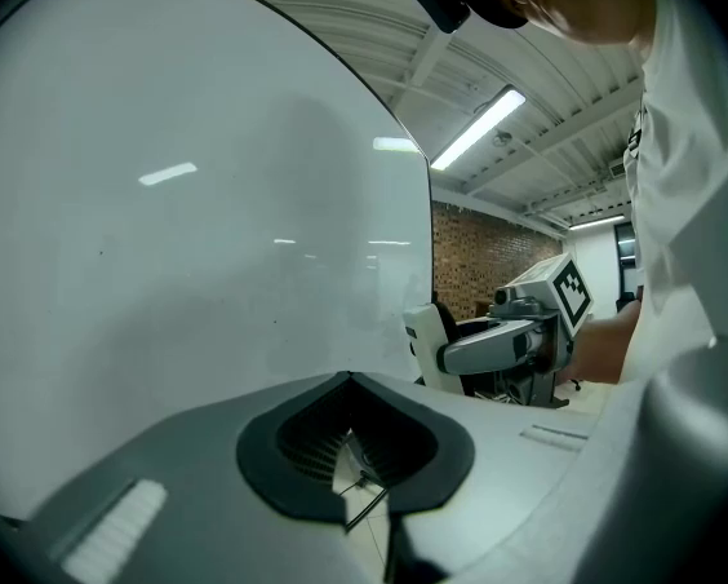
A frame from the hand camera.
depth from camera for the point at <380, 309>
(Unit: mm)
It's 456 millimeters away.

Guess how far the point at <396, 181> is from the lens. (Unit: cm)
It's about 53.7 centimeters away.

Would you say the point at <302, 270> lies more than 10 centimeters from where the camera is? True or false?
True.

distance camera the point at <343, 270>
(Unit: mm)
Maybe 354 millimeters.

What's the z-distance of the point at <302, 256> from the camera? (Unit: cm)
It's about 27.9 centimeters away.

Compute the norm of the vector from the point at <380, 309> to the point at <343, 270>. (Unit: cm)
Best guess: 15.0 centimeters.

